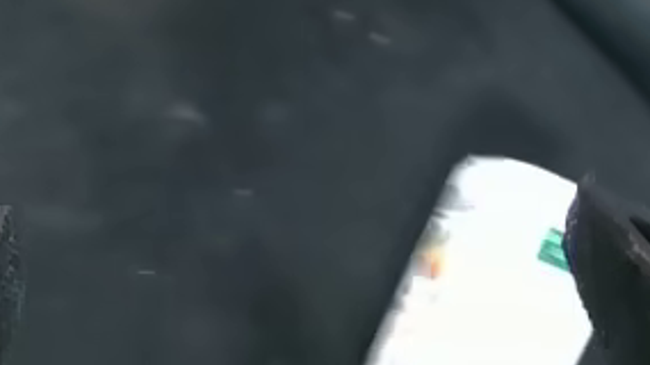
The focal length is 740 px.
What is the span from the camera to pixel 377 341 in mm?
243

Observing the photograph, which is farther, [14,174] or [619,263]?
[14,174]

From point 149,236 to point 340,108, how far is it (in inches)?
2.84

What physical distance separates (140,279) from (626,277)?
0.157 meters

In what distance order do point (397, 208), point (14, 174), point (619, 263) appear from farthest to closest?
1. point (397, 208)
2. point (14, 174)
3. point (619, 263)

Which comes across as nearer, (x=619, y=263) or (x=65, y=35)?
(x=619, y=263)

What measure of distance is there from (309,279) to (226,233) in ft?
0.100

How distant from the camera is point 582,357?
25.5cm

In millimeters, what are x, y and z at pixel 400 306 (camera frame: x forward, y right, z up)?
(237, 23, -40)

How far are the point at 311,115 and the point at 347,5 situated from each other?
0.035 meters

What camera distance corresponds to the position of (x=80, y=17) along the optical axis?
0.220 metres

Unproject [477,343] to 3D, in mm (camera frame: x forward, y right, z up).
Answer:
(207, 42, -45)

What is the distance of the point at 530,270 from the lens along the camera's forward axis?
0.684 feet

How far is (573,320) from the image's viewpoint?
21.0cm

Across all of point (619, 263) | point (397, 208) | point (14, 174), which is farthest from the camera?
point (397, 208)

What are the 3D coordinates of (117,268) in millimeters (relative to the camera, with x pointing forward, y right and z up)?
(226, -66, -27)

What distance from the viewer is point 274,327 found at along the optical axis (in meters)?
0.237

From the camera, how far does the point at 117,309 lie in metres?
0.227

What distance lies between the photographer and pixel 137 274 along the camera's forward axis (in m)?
0.228

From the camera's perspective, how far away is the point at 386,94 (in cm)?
23.8

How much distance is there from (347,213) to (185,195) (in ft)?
0.170
